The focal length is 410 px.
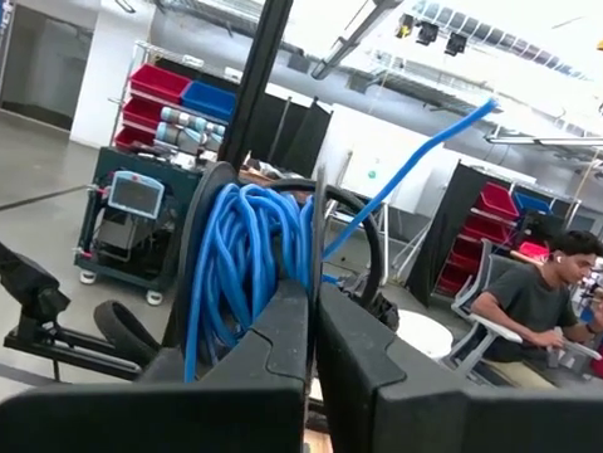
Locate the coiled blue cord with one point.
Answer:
(246, 257)

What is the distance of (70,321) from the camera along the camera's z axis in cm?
206.5

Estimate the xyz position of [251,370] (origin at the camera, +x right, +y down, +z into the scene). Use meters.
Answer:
(-0.008, 0.021, 0.060)

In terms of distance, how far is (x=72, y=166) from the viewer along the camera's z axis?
4968mm

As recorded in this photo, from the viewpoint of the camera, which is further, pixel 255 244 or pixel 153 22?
pixel 153 22

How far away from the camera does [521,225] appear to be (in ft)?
15.039

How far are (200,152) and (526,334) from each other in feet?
6.762

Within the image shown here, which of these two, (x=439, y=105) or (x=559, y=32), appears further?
(x=439, y=105)

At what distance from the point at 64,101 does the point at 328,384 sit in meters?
6.821

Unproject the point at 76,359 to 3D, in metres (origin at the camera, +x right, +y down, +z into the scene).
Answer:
(-0.404, 0.238, 0.694)

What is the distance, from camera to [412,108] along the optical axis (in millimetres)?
5420

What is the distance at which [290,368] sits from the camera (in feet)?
0.201

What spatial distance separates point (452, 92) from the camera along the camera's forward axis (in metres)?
5.230

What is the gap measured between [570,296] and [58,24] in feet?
21.785

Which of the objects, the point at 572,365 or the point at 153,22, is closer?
the point at 572,365

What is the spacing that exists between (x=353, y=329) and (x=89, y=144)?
649.9 centimetres

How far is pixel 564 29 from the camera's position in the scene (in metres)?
3.945

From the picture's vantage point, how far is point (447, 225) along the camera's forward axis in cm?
479.2
